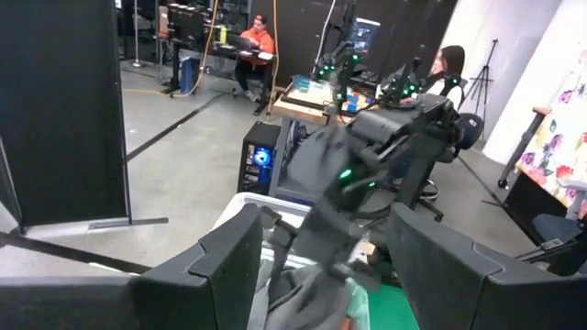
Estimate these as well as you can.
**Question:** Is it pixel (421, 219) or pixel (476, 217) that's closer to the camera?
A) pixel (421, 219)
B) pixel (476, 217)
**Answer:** A

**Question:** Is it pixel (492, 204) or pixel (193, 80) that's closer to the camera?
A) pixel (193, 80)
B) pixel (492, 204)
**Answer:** B

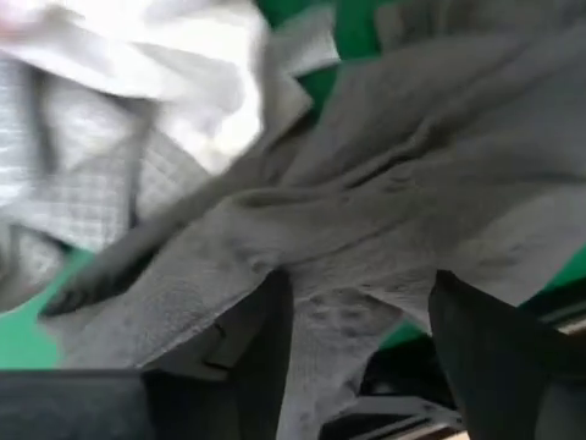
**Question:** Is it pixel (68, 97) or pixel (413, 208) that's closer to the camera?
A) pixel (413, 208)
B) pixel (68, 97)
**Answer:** B

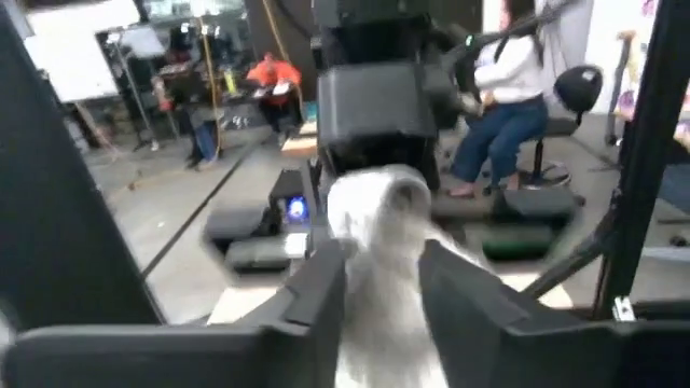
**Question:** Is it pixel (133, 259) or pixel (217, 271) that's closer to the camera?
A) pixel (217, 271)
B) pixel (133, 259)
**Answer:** B

